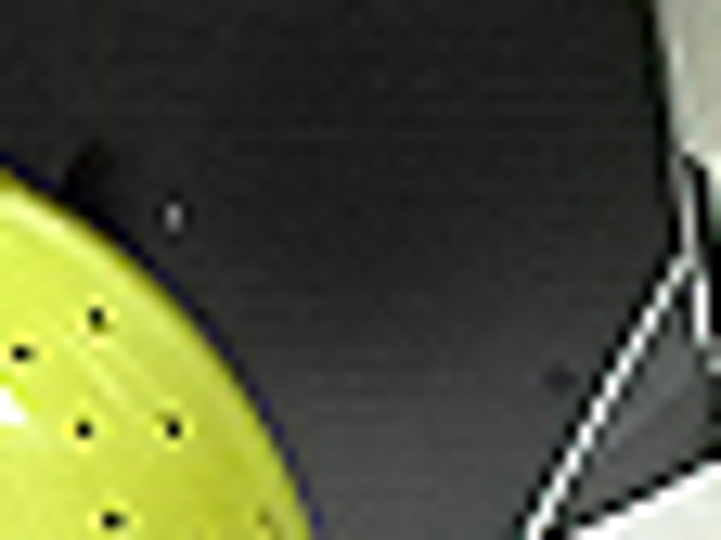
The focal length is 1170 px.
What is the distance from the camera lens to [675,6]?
2.298ft

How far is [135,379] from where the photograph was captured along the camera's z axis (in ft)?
0.490

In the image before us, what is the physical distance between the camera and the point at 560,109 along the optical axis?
42.8 cm

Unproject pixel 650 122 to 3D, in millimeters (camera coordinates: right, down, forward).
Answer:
(96, -52, 423)

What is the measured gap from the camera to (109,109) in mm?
448

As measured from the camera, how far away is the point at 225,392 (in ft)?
0.502

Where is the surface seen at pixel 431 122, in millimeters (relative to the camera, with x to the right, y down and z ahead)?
(24, -54, 433)

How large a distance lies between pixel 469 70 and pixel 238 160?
0.297 ft

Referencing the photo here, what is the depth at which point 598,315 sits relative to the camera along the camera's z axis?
41.7 centimetres

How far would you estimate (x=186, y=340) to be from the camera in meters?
0.150

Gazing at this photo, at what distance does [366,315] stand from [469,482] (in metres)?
0.066

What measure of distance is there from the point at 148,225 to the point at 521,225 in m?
0.136

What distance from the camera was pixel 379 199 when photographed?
432 millimetres

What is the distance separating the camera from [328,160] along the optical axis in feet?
1.430

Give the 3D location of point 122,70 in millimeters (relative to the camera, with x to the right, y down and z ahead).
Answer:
(-94, -79, 449)
